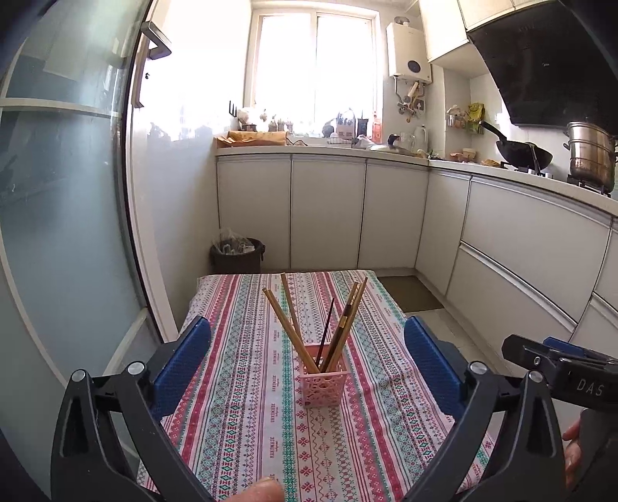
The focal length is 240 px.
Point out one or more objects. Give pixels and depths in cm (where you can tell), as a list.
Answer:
- pink perforated holder (323, 382): 33.4 cm
- dark bin (238, 259): 105.8 cm
- striped tablecloth (247, 425): 31.1 cm
- glass door (58, 232)

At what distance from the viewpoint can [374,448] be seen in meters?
0.271

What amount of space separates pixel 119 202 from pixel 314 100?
5.819 feet

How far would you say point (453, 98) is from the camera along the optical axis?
1241 mm

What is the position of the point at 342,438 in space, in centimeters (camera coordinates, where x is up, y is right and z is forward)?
(-29.9, 5.4, 29.4)

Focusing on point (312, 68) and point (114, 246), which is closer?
point (114, 246)

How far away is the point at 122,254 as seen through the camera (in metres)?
0.323

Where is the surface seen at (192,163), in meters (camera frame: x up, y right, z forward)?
(0.359, -0.468, 0.833)

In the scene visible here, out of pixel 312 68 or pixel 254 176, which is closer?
pixel 254 176

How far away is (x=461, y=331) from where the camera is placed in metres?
0.963

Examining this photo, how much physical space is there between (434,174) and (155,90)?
1.359 meters

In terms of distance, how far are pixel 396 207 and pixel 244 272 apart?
90.8 cm

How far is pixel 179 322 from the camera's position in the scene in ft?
2.396

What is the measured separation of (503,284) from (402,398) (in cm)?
68.6

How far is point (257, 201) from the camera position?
123.3 centimetres

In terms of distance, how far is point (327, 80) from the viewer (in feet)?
5.101

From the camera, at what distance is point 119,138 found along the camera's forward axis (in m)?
0.263

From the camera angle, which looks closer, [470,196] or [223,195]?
[470,196]
